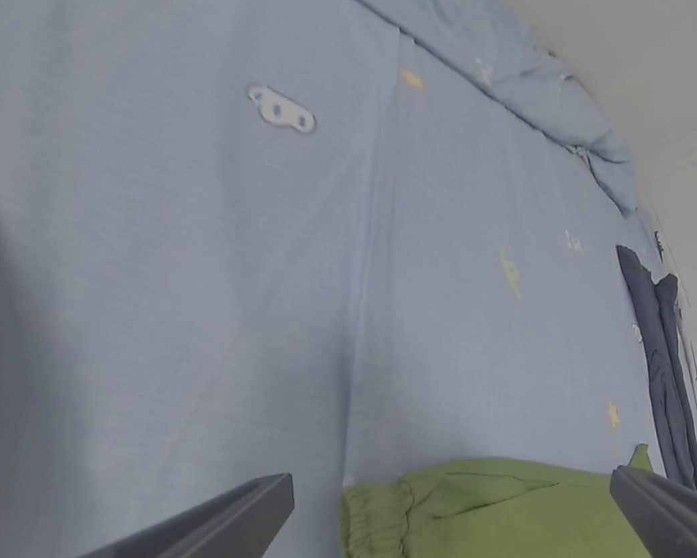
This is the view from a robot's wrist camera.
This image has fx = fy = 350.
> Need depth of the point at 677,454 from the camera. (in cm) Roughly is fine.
35
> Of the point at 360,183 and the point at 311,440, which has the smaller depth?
point at 311,440
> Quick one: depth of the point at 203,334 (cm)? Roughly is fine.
15
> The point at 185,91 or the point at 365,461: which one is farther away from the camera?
point at 185,91
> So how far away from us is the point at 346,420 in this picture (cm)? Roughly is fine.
17
